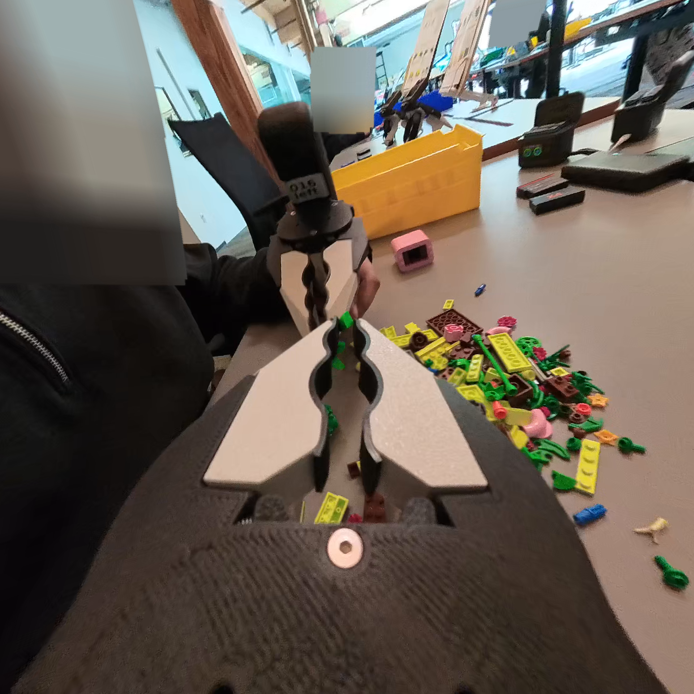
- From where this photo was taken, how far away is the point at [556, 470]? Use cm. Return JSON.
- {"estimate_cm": 16.8}
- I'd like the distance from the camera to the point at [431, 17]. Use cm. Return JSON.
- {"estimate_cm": 187.2}
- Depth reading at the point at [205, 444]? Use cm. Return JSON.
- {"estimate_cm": 7.2}
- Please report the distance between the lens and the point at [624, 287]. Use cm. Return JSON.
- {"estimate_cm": 25.2}
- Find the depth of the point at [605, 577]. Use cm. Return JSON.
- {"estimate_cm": 13.0}
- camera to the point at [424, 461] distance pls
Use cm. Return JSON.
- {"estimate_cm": 6.8}
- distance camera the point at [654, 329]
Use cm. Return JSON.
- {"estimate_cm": 21.3}
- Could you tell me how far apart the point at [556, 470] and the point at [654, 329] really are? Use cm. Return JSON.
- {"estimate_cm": 14.2}
